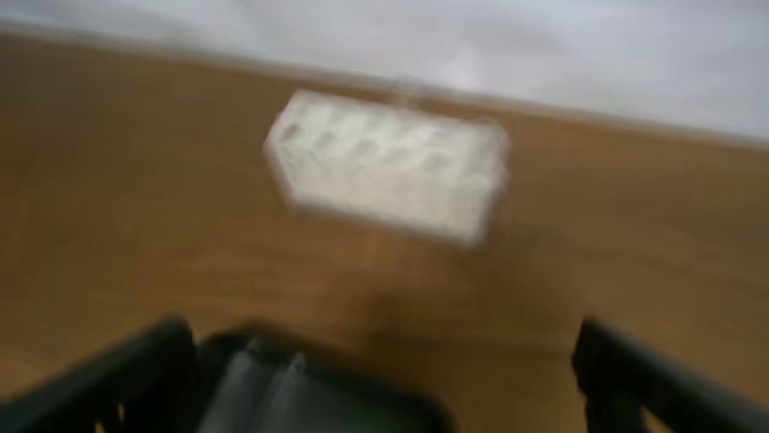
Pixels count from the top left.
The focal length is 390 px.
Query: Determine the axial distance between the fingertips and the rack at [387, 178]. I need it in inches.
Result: 8.4 inches
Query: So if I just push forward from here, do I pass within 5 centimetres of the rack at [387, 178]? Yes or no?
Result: No
